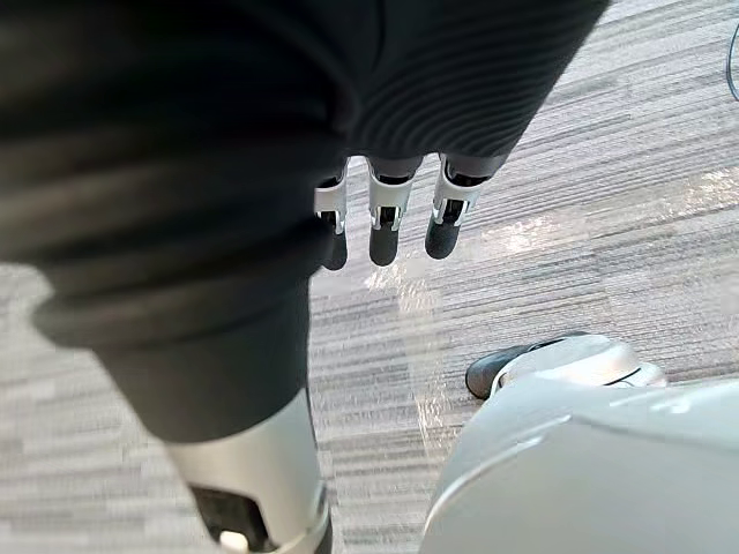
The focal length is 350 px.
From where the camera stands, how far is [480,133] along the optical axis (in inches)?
3.24

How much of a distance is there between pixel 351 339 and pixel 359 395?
9.2 centimetres

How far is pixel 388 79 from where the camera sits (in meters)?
0.06

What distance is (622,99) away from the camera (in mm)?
542

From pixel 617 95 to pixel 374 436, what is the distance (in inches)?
26.07

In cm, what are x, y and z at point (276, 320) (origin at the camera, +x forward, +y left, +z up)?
(5.8, 1.4, -0.5)

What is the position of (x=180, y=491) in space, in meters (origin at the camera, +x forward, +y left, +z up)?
(0.651, 0.336, -0.373)

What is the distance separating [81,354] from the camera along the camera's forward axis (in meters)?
0.78

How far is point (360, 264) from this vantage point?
0.62m

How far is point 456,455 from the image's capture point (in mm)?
174

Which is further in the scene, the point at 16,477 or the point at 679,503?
the point at 16,477

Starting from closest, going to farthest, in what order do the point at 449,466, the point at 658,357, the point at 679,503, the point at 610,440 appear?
1. the point at 679,503
2. the point at 610,440
3. the point at 449,466
4. the point at 658,357

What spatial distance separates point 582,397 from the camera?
0.574 feet

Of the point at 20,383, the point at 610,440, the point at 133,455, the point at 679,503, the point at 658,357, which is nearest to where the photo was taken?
the point at 679,503

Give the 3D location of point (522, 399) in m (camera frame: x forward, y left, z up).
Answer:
(0.195, -0.090, -0.060)

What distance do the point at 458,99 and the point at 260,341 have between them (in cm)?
5.9

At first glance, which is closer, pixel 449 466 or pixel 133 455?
pixel 449 466

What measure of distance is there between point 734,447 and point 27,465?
3.796 ft

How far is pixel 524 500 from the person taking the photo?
123mm

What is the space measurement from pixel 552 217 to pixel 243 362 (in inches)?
23.31

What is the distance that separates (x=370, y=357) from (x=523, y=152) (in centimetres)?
42.0

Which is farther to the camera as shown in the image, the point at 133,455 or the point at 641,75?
the point at 133,455

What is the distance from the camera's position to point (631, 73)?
0.55 metres
